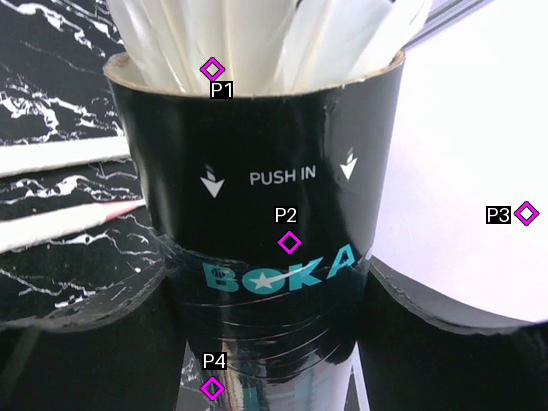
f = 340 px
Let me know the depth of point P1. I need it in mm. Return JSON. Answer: {"result_mm": 63}
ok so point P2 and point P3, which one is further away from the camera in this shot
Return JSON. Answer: {"result": "point P3"}
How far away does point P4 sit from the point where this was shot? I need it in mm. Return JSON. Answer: {"result_mm": 110}
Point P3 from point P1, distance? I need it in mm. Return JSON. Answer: {"result_mm": 598}
